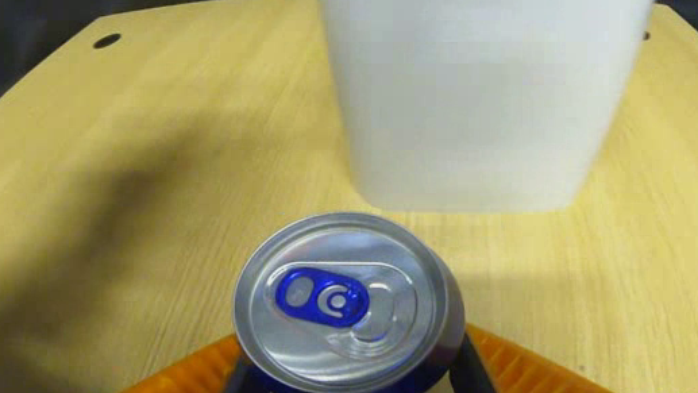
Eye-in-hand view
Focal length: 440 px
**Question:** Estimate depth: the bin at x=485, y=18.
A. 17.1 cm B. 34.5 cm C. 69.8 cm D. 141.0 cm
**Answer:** A

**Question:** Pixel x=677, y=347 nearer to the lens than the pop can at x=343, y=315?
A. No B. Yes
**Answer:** A

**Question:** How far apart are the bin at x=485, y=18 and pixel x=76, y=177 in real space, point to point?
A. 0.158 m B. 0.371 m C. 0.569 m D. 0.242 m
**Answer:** B

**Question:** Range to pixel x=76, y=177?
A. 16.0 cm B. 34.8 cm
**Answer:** B

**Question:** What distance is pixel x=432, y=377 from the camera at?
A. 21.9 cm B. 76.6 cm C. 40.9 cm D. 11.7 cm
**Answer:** D

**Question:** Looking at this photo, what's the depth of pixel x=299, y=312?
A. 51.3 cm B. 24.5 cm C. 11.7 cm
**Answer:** C

